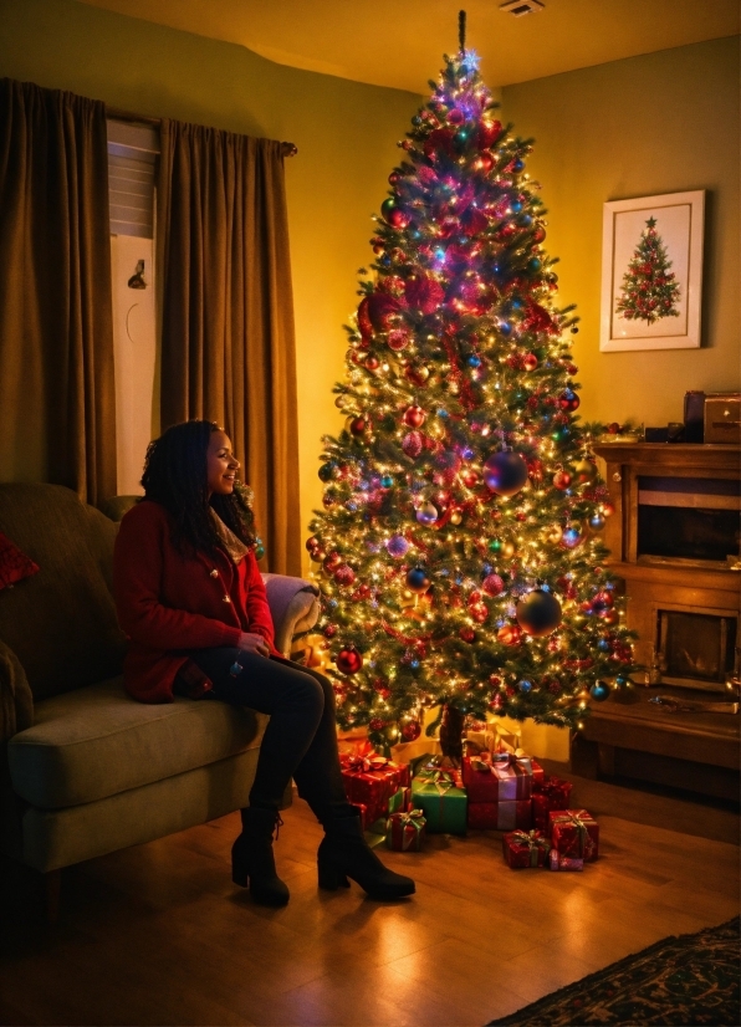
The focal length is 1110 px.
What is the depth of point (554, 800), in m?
3.662
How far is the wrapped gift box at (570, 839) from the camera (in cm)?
335.9
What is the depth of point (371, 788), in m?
3.676
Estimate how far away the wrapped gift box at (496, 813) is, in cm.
367.0
